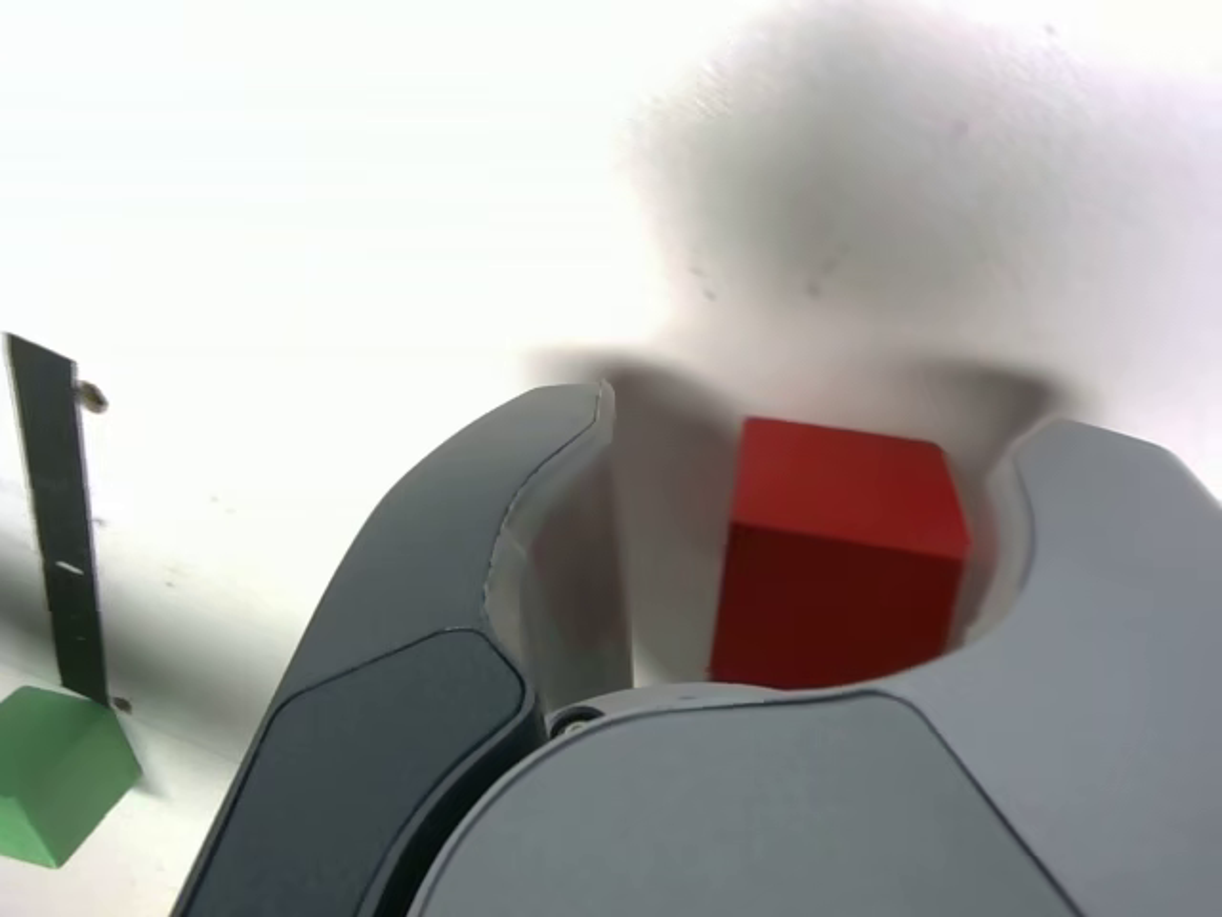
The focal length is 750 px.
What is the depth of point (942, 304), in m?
0.138
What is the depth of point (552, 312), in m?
0.156
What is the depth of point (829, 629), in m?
0.124
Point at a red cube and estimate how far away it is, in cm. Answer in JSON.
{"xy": [841, 554], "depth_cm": 12.0}
